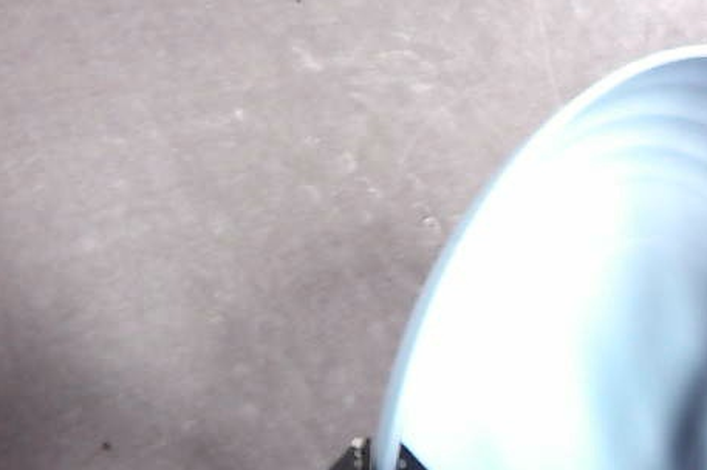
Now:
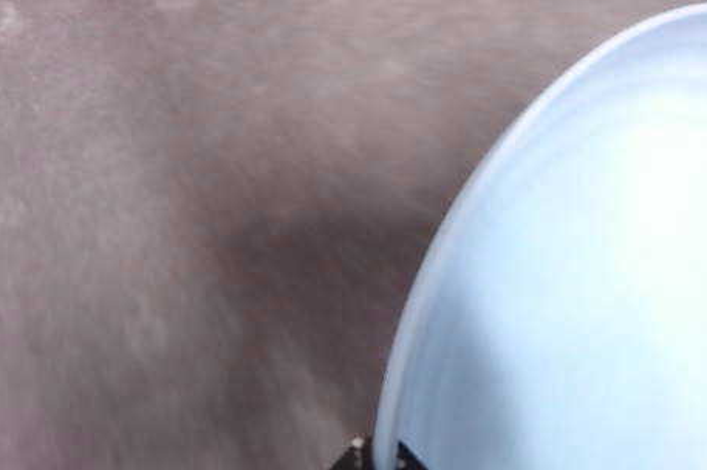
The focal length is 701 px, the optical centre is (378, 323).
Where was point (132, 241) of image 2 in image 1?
out of view
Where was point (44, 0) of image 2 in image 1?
out of view
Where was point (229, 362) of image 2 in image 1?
out of view
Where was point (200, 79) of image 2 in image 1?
out of view
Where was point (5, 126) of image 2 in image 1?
out of view
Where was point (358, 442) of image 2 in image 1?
on the gripper
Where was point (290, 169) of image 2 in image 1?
out of view
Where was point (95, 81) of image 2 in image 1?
out of view
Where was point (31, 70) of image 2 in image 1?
out of view
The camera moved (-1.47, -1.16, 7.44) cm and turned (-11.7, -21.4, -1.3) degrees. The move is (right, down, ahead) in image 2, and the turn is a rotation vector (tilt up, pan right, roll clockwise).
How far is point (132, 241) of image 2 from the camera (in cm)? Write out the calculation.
Match in image 1: out of view, so can't triangulate
Depth by eye ≈ 27.0 cm
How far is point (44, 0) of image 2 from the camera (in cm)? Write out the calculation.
Match in image 1: out of view, so can't triangulate
Depth by eye ≈ 30.5 cm
